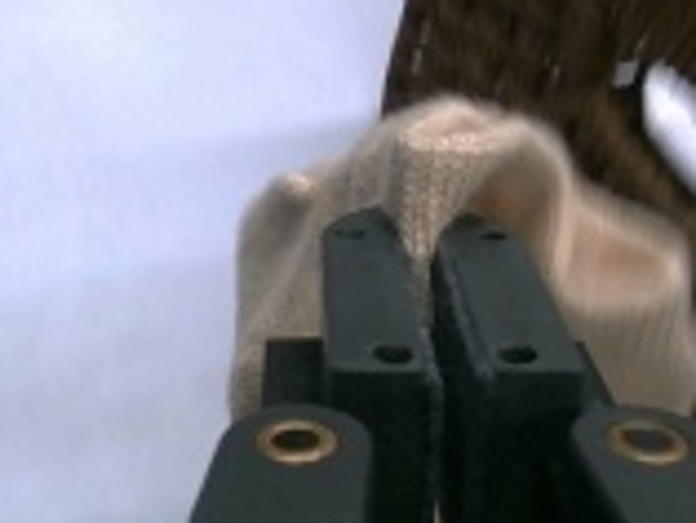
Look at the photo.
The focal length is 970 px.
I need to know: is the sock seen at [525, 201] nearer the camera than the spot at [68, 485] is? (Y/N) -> Y
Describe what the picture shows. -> A black two-fingered gripper is pinching a piece of beige knitted fabric, with a pale surface on the left and something dark brown and woven behind it.
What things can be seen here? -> gripper jaws, beige knitted fabric, white surface, dark brown woven item, white object
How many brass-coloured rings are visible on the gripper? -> There are two brass-coloured rings.
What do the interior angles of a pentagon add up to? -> The interior angles of a pentagon add up to 540 degrees.
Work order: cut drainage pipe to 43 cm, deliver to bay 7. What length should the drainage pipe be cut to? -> 43 cm
